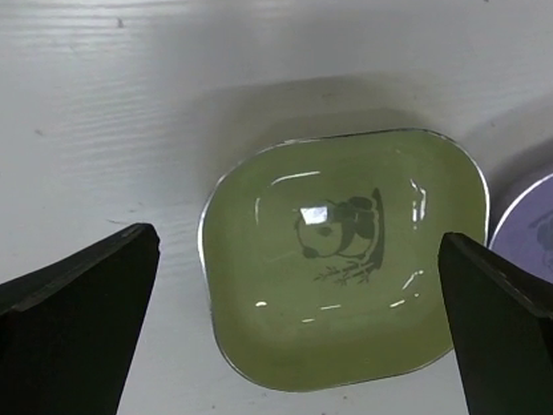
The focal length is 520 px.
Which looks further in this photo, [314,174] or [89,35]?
[314,174]

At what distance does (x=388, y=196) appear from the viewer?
0.283m

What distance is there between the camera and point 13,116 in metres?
0.249

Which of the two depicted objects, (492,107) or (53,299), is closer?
(53,299)

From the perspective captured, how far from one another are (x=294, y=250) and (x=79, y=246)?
11.2 centimetres

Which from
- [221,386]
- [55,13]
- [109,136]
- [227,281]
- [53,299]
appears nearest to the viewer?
[53,299]

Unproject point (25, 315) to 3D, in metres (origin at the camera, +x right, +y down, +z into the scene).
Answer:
(-0.042, 0.018, 0.091)

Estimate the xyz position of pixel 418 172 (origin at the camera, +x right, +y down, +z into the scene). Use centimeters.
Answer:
(7.6, -1.9, 27.5)

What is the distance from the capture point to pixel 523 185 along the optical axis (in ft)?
0.873

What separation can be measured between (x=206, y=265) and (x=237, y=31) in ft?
0.364

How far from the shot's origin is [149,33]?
0.785 ft

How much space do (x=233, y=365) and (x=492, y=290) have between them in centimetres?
19.4

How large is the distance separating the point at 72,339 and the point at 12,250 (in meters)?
0.193

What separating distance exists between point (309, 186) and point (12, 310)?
197 mm

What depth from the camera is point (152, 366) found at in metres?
0.313

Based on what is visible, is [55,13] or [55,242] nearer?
[55,13]

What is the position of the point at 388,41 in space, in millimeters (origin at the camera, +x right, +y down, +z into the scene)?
(55, -82, 250)

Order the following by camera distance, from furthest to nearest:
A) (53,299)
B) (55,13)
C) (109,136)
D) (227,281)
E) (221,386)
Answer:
(221,386) → (227,281) → (109,136) → (55,13) → (53,299)

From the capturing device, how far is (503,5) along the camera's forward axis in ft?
0.813

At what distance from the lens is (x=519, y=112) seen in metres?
0.271

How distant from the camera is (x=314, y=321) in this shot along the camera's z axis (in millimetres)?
308

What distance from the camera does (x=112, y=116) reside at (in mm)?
253
